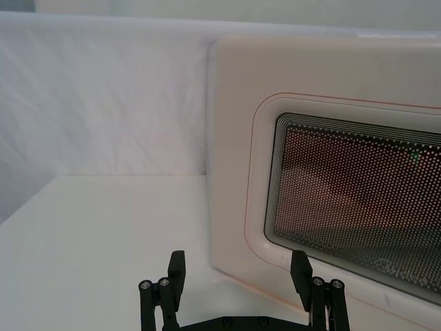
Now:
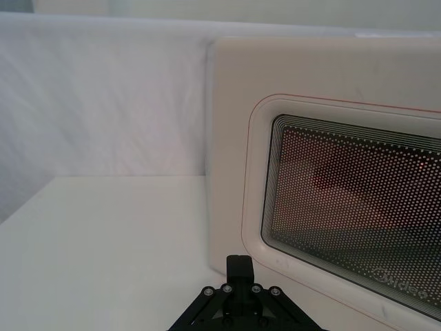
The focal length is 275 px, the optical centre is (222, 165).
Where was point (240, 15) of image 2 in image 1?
[240, 15]
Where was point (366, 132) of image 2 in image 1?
[369, 128]
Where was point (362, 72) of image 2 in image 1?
[366, 71]
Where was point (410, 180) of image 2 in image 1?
[410, 174]
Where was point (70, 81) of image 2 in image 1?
[72, 81]
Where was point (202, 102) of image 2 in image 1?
[203, 101]
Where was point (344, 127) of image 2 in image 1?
[348, 124]
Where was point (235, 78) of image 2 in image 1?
[241, 77]
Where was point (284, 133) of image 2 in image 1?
[287, 131]
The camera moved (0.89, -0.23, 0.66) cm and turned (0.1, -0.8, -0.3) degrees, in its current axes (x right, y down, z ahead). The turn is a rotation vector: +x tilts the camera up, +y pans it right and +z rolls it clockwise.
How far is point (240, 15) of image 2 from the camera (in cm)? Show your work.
In image 1: (240, 15)
Lens distortion: small
Corrected for the turn = (240, 15) rotated by (-0.1, 0.8, 0.3) degrees = (245, 16)
Parallax in x = 245 - 240 = 5 px, too small to triangulate
Depth by eye: about 56.8 cm
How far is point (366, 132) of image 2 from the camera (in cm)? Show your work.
In image 1: (369, 128)
Lens distortion: small
Corrected for the turn = (369, 128) rotated by (-0.1, 0.8, 0.3) degrees = (374, 129)
Parallax in x = 374 - 366 = 8 px, too small to triangulate
Depth by eye: about 17.7 cm
